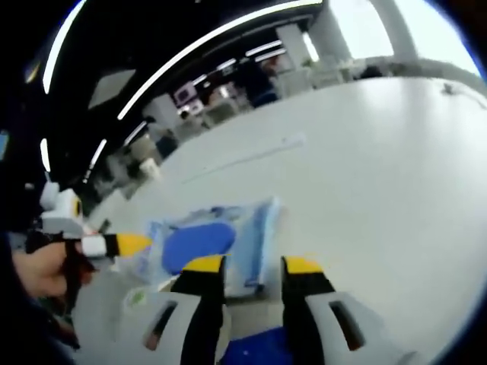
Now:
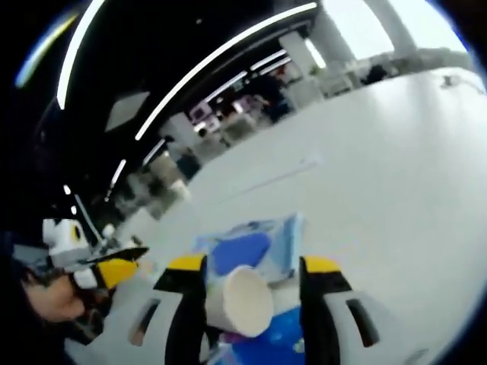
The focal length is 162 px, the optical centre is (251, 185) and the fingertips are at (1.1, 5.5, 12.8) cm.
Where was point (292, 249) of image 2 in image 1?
[263, 249]
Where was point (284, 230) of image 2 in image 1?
[254, 221]
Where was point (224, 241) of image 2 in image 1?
[179, 230]
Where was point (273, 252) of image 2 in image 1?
[238, 251]
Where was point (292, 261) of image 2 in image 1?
[262, 265]
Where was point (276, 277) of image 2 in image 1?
[239, 290]
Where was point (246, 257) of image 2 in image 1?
[203, 253]
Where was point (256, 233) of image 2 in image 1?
[217, 222]
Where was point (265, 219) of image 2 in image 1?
[232, 204]
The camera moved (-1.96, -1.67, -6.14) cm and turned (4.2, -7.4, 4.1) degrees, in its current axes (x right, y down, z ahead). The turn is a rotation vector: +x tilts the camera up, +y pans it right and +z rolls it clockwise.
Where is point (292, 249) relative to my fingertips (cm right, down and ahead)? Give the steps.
Match in image 1: (263, 249)
Lens distortion: too large to triangulate
Estimated depth ≈ 17.7 cm
Right of the camera ≈ 4.9 cm
Down from the camera ≈ 7.5 cm
From the fingertips = (right, down, depth) − fingertips = (4.9, 7.5, 17.7) − (1.1, 5.5, 12.8) = (3.8, 2.0, 4.9) cm
Between the fingers? no
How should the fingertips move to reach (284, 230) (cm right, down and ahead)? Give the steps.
Match in image 1: (254, 221)
Lens distortion: small
With the camera's turn undone = (254, 221) rotated by (-4.2, 7.4, -4.1) degrees = (278, 233)
Parallax in x = 278 − 284 = -6 px, too small to triangulate
Estimated depth ≈ 22.7 cm
Right of the camera ≈ 4.8 cm
Down from the camera ≈ 6.6 cm
From the fingertips = (right, down, depth) − fingertips = (4.8, 6.6, 22.7) − (1.1, 5.5, 12.8) = (3.7, 1.1, 9.9) cm
Between the fingers? no
